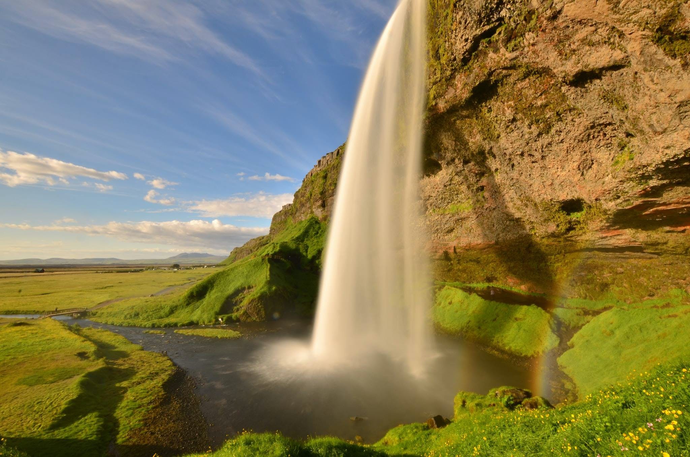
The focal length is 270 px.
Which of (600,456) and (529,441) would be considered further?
(529,441)

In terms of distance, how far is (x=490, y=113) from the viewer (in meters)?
23.0

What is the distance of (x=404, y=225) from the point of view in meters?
37.2

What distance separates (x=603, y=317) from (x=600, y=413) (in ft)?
75.4

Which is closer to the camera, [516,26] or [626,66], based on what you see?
[626,66]

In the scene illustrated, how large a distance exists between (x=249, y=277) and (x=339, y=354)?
97.7ft

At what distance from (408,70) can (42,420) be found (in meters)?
36.0

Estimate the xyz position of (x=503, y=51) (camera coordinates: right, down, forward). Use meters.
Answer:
(11.35, -12.73, 19.67)

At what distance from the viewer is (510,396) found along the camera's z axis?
14.8 m

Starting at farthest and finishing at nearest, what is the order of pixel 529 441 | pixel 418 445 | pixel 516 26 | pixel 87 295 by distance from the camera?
1. pixel 87 295
2. pixel 516 26
3. pixel 418 445
4. pixel 529 441

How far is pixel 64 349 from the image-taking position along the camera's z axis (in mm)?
25688

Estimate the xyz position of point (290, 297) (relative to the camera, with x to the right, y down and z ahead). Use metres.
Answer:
(-10.11, 12.73, 50.66)

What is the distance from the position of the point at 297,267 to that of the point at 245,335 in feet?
88.4

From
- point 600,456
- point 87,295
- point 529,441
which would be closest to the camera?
point 600,456

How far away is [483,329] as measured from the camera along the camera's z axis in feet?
104

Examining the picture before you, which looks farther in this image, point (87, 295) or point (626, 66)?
point (87, 295)

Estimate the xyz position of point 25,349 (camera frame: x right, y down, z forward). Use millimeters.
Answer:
(-29306, 11119, 25172)

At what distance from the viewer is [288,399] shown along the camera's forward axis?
19.1 m

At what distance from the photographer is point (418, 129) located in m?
27.4

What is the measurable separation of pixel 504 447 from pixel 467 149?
78.0 feet

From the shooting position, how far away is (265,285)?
48.9 m

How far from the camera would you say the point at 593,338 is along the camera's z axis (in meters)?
23.6

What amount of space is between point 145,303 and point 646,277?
220 ft
